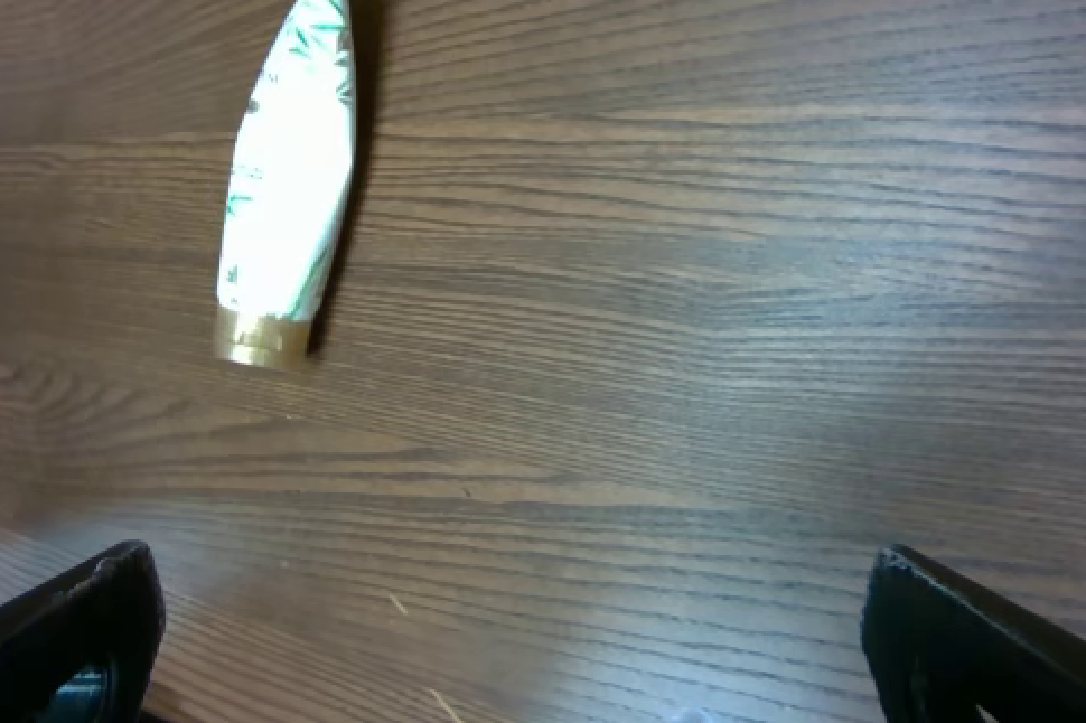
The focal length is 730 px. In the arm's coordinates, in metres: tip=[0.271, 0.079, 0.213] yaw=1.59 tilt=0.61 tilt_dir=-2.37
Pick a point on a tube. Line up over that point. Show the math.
Tube: pixel (294, 155)
Where the gripper would land: (747, 404)
Gap right in the image ≈ -0.211 m
Gap up in the image ≈ 0.114 m
Image right, in the arm's axes = (cos(yaw), sin(yaw)) = (cos(1.59), sin(1.59)) = (-0.019, 1.000)
Image up, in the arm's axes = (-sin(yaw), cos(yaw)) = (-1.000, -0.019)
Move = gap right · image right + gap up · image up = -0.211 · (-0.019, 1.000) + 0.114 · (-1.000, -0.019) = (-0.110, -0.213) m
Goal = tip + move = (0.271, 0.079) + (-0.110, -0.213) = (0.161, -0.134) m
Length of the move = √((-0.110)² + (-0.213)²) = 0.240 m
Lined up to begin with (within 0.02 m)? 0.240 ≥ 0.02, so no
